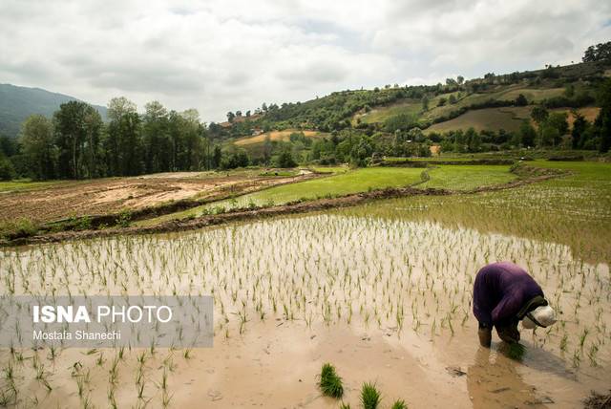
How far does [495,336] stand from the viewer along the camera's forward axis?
5.82 metres

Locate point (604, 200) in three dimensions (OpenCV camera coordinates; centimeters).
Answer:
(1628, -23, 1788)

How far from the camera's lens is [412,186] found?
27.2 metres

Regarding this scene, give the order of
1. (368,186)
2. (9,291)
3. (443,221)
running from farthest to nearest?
1. (368,186)
2. (443,221)
3. (9,291)

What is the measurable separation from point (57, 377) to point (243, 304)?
3.25 metres

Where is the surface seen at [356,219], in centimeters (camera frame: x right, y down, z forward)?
(252, 73, 1620)

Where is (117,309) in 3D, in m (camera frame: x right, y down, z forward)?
(-3.98, 2.22, 6.97)

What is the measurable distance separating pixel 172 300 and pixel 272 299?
225 cm

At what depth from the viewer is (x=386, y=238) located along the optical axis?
12445 mm

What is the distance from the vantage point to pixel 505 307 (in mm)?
4676

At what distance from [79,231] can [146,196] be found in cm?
1282

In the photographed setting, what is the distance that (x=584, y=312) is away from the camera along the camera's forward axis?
6594mm

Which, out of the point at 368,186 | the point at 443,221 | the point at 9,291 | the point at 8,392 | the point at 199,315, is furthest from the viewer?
the point at 368,186

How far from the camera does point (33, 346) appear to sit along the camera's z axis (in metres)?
5.58

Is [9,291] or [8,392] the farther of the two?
[9,291]

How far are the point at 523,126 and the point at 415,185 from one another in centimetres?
6404

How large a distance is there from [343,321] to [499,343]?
269 centimetres

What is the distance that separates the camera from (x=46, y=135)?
57.7 m

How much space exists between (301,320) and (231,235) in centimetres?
763

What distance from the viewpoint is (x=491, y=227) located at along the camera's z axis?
13.4 metres

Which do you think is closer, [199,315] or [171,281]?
[199,315]

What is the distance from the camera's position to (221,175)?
168ft

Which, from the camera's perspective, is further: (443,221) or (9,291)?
(443,221)
